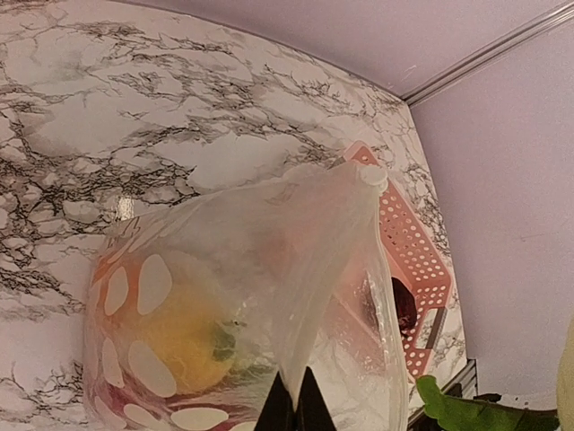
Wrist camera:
Query: What's the spatial distance between pixel (229, 206) and pixel (119, 310) in mm?
Result: 157 mm
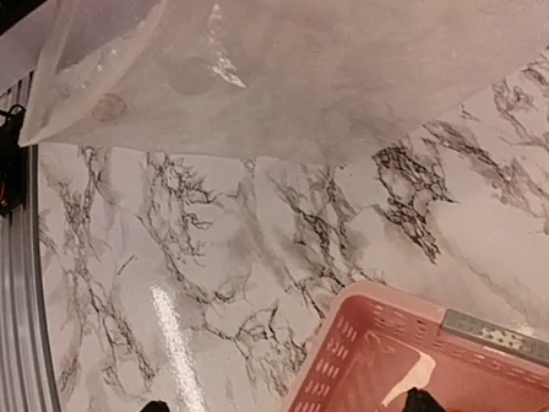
Query: What's the spatial distance between pixel (465, 265) and pixel (264, 299) in mm?
Result: 168 mm
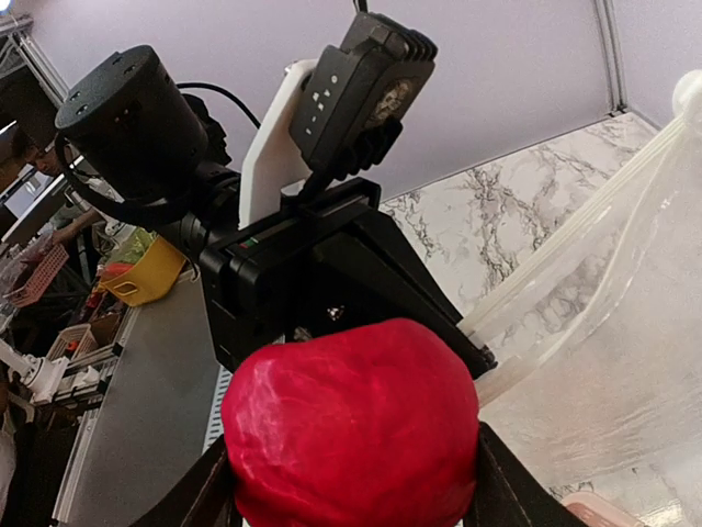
Query: What's the spatial distance between pixel (169, 158) and pixel (450, 446) in mm?
Result: 158 mm
